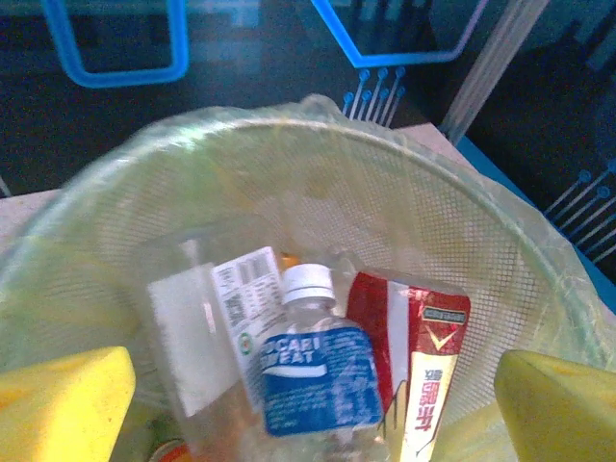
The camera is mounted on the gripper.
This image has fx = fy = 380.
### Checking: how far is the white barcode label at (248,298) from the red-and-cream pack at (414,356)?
Roughly 0.100 m

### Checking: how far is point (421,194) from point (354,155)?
Roughly 0.050 m

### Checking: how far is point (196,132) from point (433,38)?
Roughly 0.537 m

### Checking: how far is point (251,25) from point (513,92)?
Roughly 0.490 m

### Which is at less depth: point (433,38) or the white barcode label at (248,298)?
The white barcode label at (248,298)

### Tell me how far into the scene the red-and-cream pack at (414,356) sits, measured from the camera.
Roughly 0.209 m

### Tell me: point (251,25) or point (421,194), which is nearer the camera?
Point (421,194)

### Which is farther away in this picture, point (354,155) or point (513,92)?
Point (513,92)

